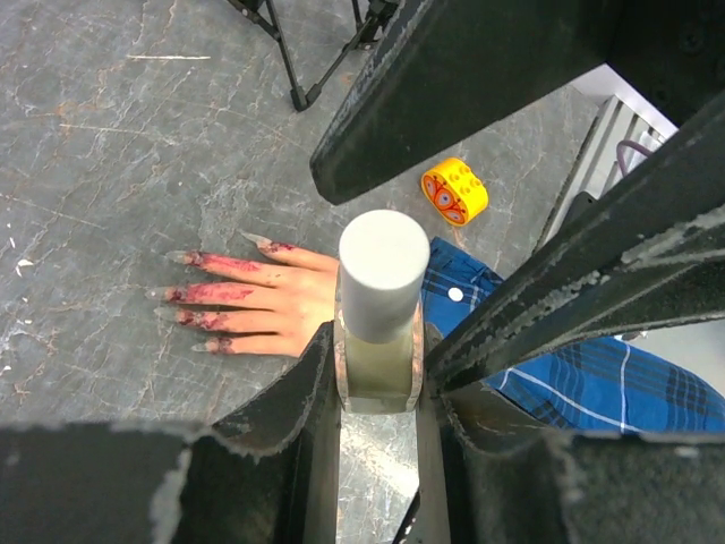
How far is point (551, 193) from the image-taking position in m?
0.558

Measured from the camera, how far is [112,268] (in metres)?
0.367

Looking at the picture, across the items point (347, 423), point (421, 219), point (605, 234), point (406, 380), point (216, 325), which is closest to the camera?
point (605, 234)

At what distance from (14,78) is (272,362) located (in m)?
0.298

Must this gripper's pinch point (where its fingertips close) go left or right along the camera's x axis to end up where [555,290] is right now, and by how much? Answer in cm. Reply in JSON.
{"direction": "right", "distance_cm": 2.2}

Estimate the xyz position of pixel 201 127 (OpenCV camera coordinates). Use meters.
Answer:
(-0.140, -0.125, 0.432)

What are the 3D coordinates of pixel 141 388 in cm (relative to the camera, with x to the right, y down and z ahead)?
(-15.2, 8.0, 34.5)

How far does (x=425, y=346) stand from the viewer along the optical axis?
0.393 feet

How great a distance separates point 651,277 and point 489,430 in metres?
0.038

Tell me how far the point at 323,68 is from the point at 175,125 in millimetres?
166

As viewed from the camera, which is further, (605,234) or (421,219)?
(421,219)

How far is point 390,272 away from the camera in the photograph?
0.265ft

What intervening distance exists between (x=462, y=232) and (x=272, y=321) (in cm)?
22.3

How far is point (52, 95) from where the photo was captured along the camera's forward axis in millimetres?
398

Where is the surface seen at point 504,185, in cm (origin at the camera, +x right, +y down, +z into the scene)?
(15.9, -9.6, 53.7)

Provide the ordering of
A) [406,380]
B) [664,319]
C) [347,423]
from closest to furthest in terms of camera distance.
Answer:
1. [664,319]
2. [406,380]
3. [347,423]

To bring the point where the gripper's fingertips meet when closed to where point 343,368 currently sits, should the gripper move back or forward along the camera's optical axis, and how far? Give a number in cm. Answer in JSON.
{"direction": "back", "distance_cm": 4.1}

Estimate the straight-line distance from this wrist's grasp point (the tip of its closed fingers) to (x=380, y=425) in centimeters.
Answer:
26.5

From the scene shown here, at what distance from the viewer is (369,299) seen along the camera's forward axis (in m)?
0.084

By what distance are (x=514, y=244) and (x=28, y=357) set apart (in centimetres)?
42.9

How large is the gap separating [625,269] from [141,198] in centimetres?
39.2

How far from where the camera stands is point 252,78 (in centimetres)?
46.9

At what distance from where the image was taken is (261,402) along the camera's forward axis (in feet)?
0.291

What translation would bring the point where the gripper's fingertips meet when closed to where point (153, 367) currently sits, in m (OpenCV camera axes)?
(-0.153, 0.049, 0.203)

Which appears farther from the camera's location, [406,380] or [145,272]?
[145,272]

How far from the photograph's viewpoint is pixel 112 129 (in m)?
0.404

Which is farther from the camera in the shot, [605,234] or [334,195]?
[334,195]
